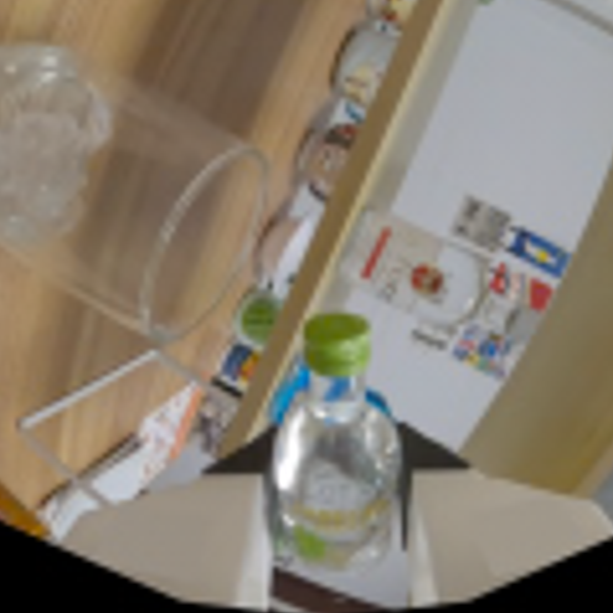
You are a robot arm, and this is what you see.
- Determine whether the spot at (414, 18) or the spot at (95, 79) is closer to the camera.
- Of the spot at (414, 18) and the spot at (95, 79), the lower depth value goes to the spot at (95, 79).
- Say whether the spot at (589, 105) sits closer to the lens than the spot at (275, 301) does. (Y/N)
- N.
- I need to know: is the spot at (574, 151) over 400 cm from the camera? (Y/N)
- N.
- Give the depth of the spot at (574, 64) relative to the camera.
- The spot at (574, 64) appears at a camera distance of 153.5 cm.
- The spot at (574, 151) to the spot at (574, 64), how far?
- As the crow flies, the spot at (574, 151) to the spot at (574, 64) is 41.1 cm.
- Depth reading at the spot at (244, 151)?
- The picture puts the spot at (244, 151) at a depth of 11.1 cm.
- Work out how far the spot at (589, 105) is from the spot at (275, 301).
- The direct distance between the spot at (589, 105) and the spot at (275, 301) works out to 179.7 cm.
